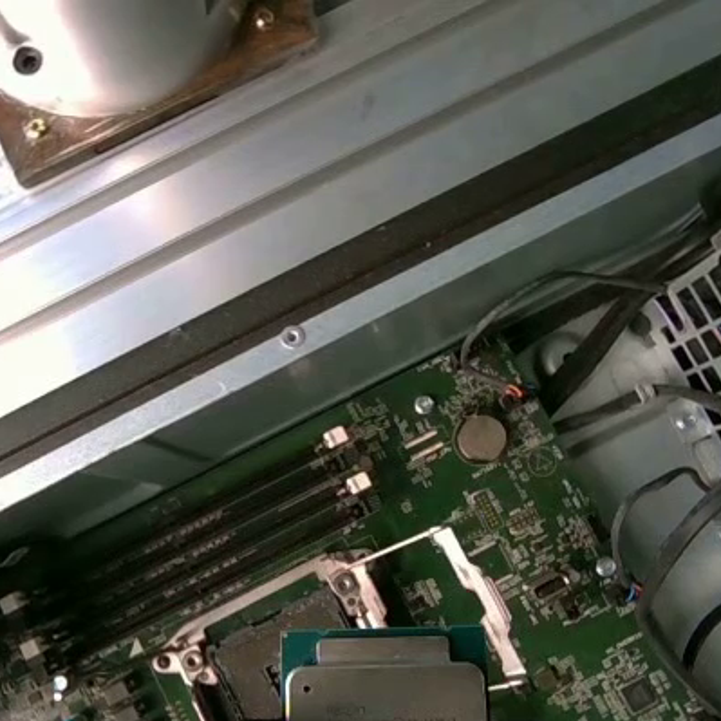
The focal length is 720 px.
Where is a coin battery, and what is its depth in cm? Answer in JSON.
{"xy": [481, 434], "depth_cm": 29.7}
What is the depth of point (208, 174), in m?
0.321
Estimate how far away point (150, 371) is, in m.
0.160
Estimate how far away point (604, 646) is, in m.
0.293
